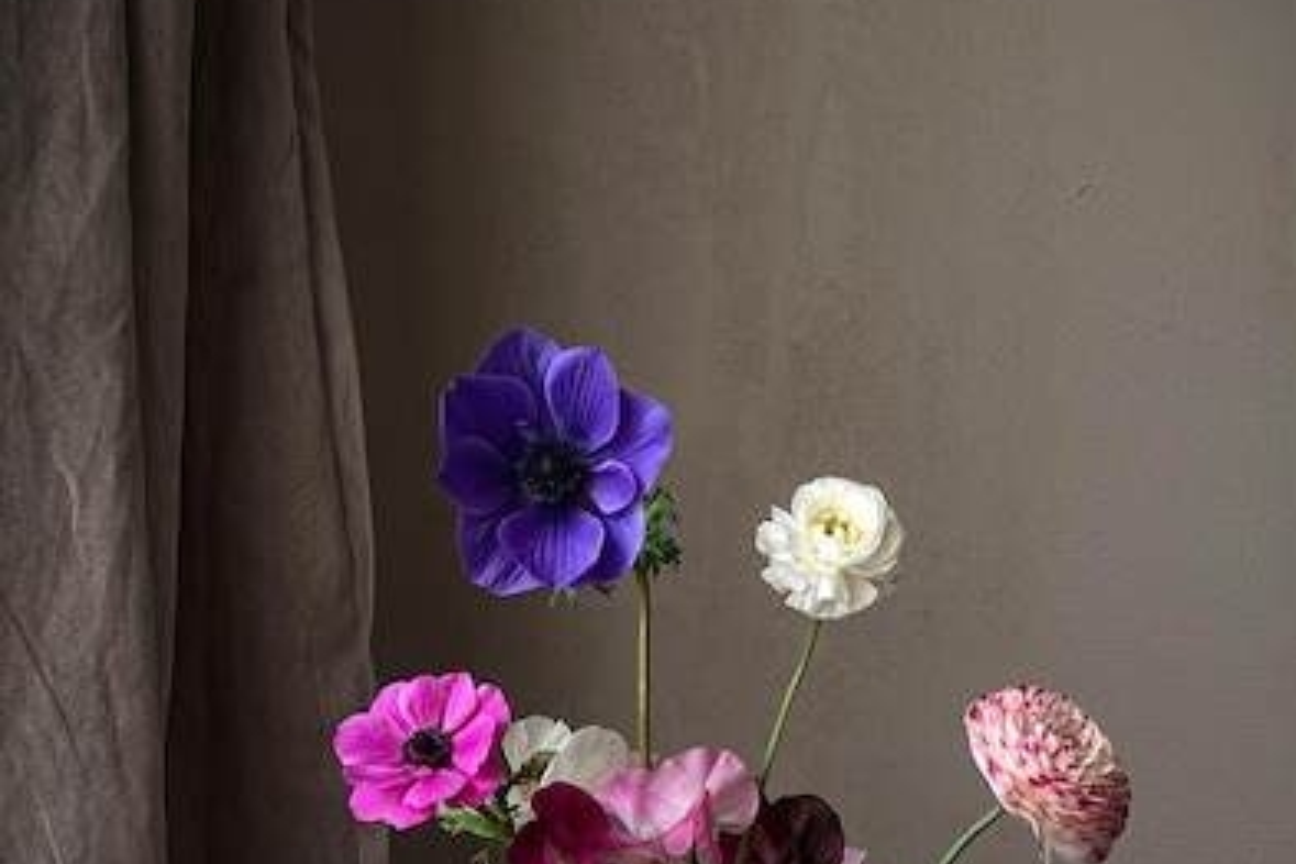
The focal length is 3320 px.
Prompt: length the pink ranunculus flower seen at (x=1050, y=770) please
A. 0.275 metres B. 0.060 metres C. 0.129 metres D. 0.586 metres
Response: B.

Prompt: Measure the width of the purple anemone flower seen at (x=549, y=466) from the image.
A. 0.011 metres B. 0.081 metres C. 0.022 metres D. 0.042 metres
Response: B.

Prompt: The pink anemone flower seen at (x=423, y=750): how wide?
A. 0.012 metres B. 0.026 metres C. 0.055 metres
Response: C.

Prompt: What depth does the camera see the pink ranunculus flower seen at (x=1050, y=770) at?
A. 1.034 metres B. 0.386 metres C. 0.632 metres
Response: A.

